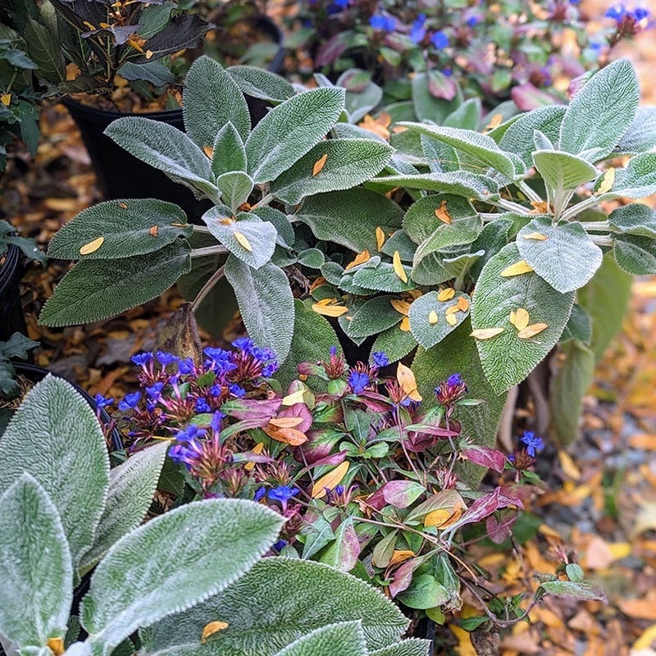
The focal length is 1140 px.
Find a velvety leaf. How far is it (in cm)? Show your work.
Position in the image: (174, 577)
Endpoints: (82, 620), (271, 510)
Size in the image = √((271 - 82)² + (620 - 510)²) = 219 px
Actual size ≈ 13.8 cm
Depth = focal length · actual size / size in the image = 1140 · 13.8 / 219 = 71.8 cm
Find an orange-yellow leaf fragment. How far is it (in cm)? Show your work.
Position in the image: (407, 381)
Endpoints: (398, 362), (416, 400)
Size in the image = √((416 - 398)² + (400 - 362)²) = 42 px
Actual size ≈ 3.2 cm
Depth = focal length · actual size / size in the image = 1140 · 3.2 / 42 = 86.9 cm
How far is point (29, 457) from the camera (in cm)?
76.8
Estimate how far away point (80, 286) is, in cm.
92.2
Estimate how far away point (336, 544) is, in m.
0.80
